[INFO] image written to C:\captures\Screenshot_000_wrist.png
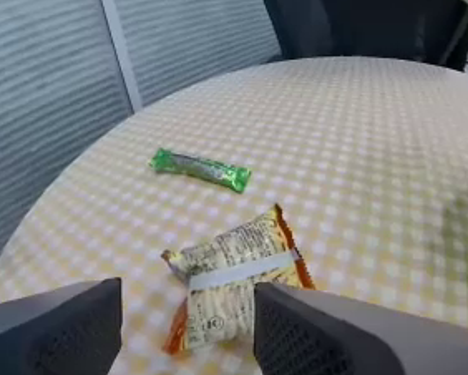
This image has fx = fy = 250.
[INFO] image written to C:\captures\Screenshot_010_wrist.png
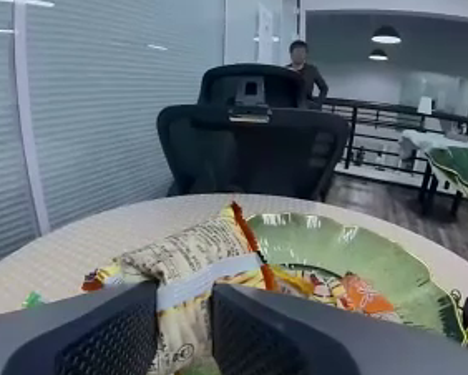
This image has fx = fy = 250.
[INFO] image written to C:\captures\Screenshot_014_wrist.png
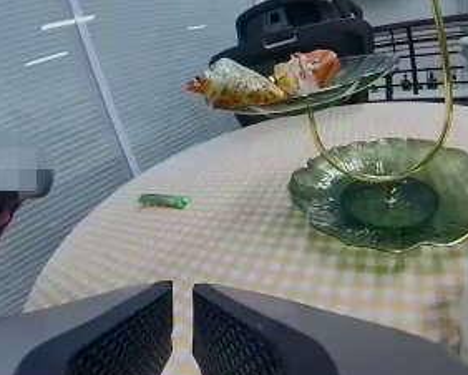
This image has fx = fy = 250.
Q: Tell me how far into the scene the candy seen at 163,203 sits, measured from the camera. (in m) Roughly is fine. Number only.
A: 0.47
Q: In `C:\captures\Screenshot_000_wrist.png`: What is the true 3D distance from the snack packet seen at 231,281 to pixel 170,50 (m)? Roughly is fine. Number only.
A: 0.69
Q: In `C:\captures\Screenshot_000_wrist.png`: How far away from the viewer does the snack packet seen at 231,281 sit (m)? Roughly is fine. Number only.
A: 0.14
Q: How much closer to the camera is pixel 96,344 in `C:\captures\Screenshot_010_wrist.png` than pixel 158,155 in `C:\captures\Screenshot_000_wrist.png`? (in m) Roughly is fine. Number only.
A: 0.21
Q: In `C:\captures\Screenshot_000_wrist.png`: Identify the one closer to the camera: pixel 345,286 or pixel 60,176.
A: pixel 345,286
